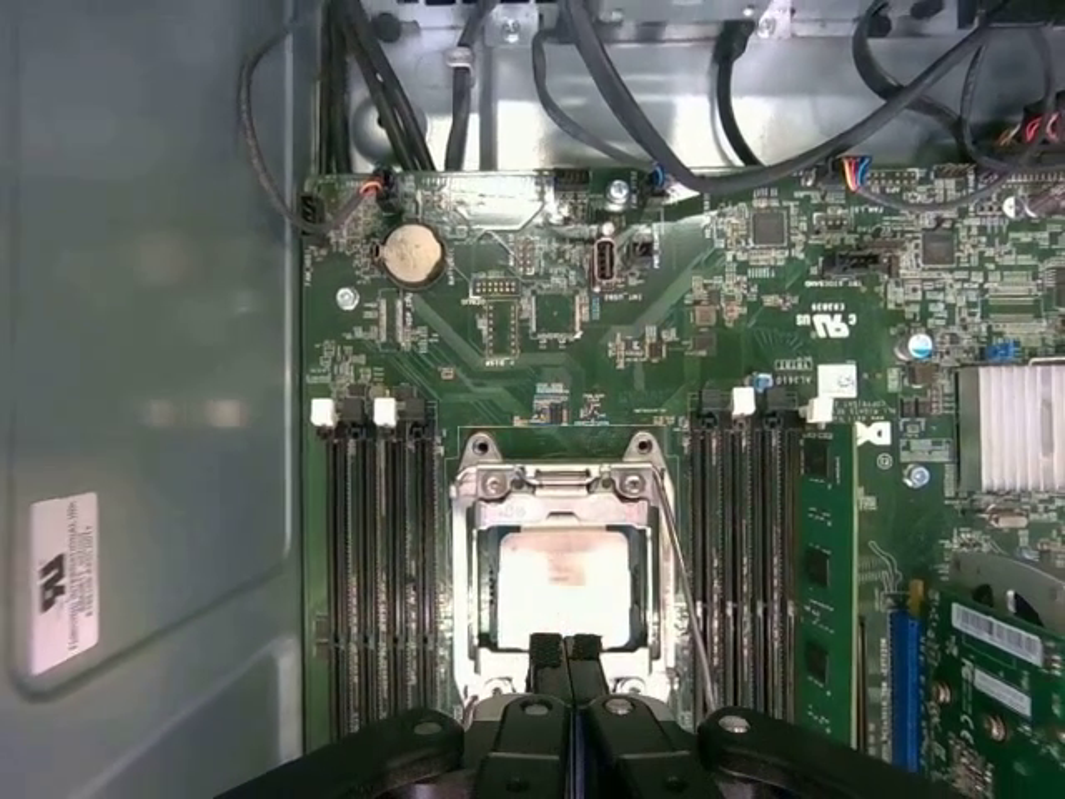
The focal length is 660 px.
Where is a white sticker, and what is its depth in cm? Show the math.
Position in the image: (64, 603)
Edge pixels: (64, 498), (64, 661)
Span in the image = 661 − 498 = 163 px
Physical span ≈ 3.0 cm
Depth = focal length × physical span ÷ span in the image = 660 × 3.0 ÷ 163 = 12.1 cm
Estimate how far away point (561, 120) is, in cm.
23.6
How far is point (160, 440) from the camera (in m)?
0.150
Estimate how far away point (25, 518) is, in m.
0.111
